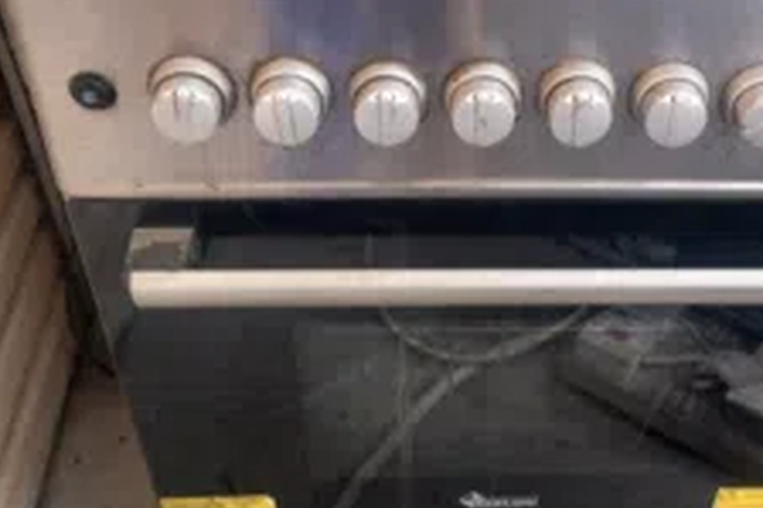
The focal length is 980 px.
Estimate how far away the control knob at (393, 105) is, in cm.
59.6
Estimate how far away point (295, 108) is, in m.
0.578
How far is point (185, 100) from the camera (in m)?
0.574
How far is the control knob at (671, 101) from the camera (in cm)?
60.7
